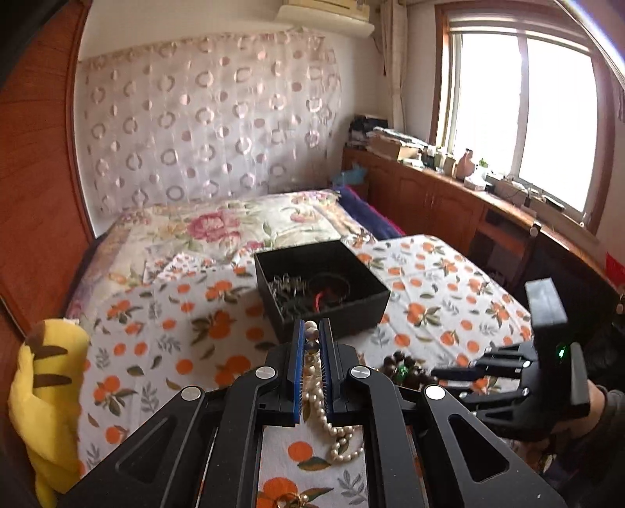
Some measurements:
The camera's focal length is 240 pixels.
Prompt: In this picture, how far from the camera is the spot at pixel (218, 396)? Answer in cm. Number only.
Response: 7.1

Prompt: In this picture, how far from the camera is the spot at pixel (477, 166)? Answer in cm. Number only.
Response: 129.7

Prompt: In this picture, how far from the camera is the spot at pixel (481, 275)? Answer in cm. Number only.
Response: 39.6

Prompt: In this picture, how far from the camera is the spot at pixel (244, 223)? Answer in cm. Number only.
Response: 109.8

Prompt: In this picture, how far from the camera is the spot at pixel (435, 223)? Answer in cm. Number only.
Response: 143.9

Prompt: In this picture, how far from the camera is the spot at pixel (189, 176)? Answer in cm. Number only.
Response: 173.4

